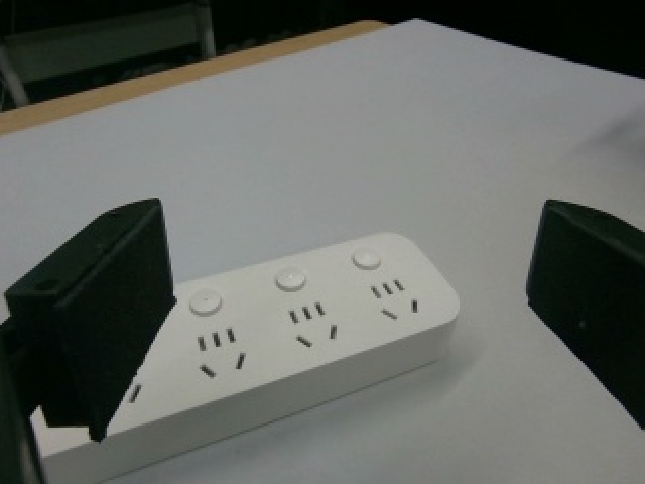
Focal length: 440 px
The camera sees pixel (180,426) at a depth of 170 millimetres.
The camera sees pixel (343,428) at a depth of 193 millimetres.
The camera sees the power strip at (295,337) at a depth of 192 millimetres.
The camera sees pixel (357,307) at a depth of 206 millimetres.
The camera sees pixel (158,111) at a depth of 425 millimetres.
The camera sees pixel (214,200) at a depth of 318 millimetres.
